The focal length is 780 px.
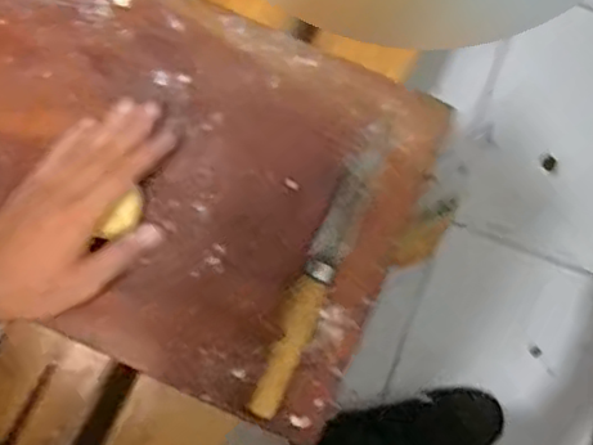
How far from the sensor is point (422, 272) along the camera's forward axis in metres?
1.120

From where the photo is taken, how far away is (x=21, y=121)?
2.062ft

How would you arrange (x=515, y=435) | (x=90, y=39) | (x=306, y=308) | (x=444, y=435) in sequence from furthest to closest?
1. (x=515, y=435)
2. (x=444, y=435)
3. (x=90, y=39)
4. (x=306, y=308)

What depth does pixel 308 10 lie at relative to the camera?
0.795 m

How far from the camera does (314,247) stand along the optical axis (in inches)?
23.32

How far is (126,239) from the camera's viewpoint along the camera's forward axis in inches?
23.04

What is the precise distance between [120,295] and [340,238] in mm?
170

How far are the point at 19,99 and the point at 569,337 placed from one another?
2.599 feet

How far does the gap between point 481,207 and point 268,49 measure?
22.47 inches

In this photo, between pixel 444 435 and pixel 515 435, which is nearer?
pixel 444 435

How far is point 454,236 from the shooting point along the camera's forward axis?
1.111 meters

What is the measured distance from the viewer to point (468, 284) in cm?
111.3

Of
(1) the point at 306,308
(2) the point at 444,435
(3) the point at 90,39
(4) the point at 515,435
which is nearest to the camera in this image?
(1) the point at 306,308

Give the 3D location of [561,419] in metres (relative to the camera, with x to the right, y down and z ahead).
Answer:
(0.357, 0.265, 1.062)

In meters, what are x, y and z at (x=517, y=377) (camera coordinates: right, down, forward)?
(0.307, 0.213, 1.089)

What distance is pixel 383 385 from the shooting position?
112.8 cm

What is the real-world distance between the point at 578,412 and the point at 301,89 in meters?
0.679

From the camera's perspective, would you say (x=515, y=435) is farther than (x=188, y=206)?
Yes

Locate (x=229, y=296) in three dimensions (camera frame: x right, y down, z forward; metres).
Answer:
(-0.050, 0.055, 0.593)

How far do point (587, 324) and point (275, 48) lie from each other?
0.673 meters

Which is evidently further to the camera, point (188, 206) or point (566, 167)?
point (566, 167)

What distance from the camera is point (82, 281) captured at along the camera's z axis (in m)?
0.561

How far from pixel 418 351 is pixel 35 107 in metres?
0.684
